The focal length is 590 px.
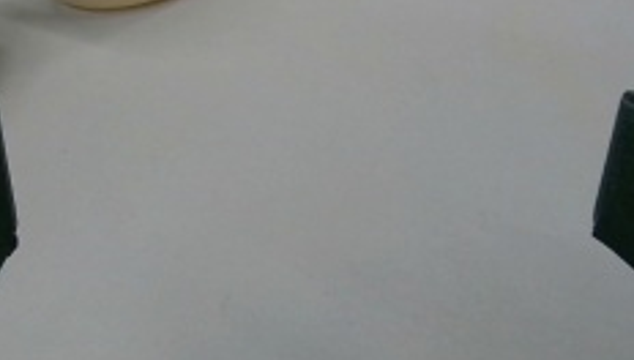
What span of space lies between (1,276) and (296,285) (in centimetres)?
9.2

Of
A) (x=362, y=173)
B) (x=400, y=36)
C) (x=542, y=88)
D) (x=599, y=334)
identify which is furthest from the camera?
(x=400, y=36)

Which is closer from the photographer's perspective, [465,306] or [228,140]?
[465,306]

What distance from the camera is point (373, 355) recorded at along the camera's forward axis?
15.5cm

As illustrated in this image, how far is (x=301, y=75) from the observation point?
0.26m

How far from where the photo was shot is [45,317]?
167 mm

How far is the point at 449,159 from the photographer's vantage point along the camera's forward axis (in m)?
0.21

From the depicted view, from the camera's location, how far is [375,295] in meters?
0.17

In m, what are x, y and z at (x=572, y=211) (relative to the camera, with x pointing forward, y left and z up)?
(0.188, -0.076, -0.009)

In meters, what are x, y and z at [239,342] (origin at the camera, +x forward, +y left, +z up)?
(0.160, 0.021, -0.043)

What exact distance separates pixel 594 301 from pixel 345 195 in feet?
0.25

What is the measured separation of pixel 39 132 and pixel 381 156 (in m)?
0.14

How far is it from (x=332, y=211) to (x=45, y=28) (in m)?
0.21

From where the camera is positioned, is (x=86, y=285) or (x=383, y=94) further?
(x=383, y=94)

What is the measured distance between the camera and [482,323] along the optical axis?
16.2cm

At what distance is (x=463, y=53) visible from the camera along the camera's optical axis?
0.867 feet

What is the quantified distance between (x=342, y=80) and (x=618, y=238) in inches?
6.83

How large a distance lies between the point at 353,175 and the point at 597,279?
0.08 meters

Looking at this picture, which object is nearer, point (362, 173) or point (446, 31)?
point (362, 173)

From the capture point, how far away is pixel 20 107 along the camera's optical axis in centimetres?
25.1

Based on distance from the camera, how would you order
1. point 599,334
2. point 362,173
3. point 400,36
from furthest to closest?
point 400,36 → point 362,173 → point 599,334

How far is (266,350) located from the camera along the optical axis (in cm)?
15.7

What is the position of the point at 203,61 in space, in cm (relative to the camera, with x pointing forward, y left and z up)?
(27.3, 5.4, 5.6)
